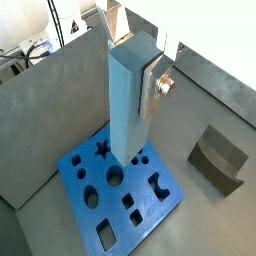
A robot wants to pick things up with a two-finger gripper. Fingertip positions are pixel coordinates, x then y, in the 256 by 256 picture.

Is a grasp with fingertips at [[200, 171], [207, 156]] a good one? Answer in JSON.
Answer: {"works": true}

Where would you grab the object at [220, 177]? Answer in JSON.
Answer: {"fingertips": [[220, 163], [232, 201]]}

